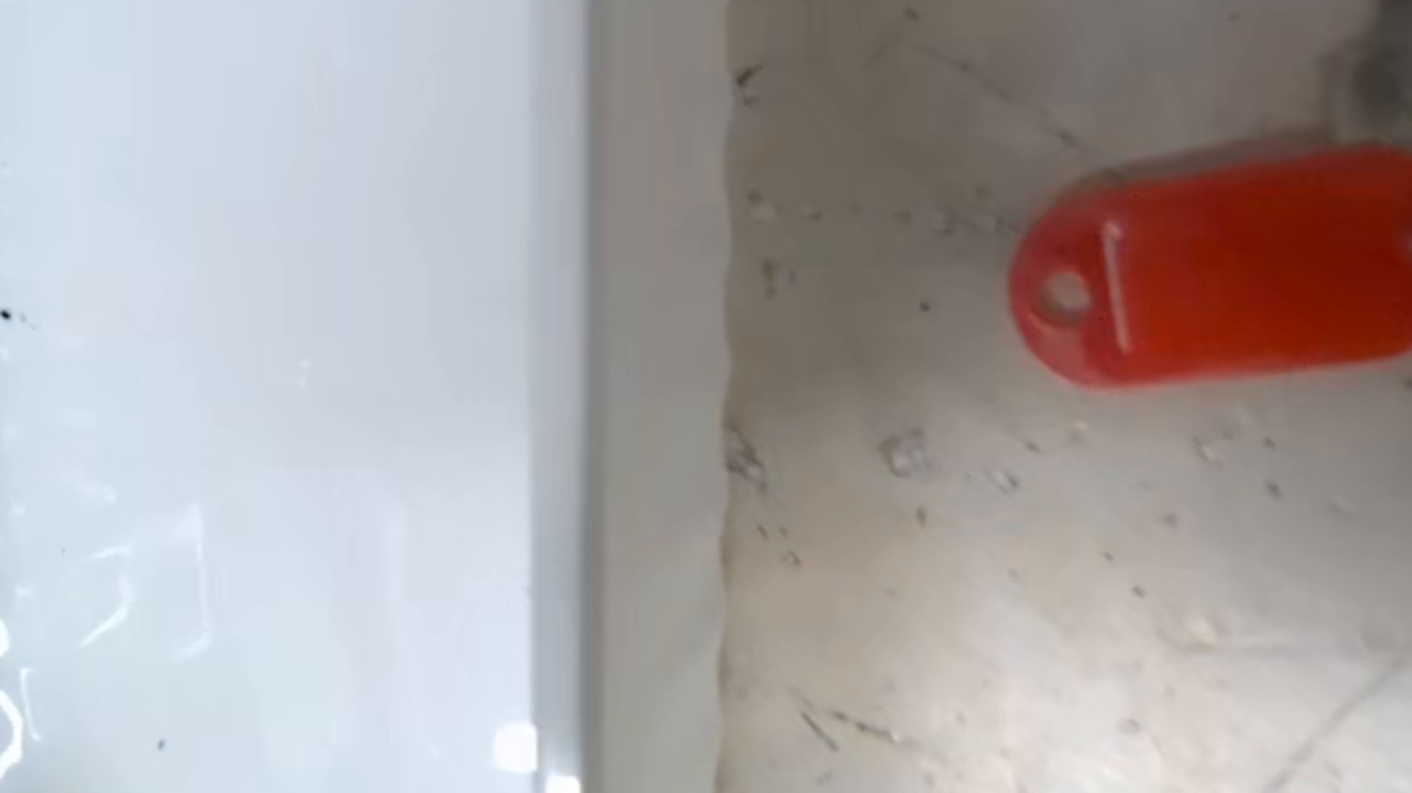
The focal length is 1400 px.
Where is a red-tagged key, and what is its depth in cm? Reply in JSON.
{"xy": [1267, 260], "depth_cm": 15.2}
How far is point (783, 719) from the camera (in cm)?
18.9
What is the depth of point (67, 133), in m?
0.220
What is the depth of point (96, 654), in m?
0.235
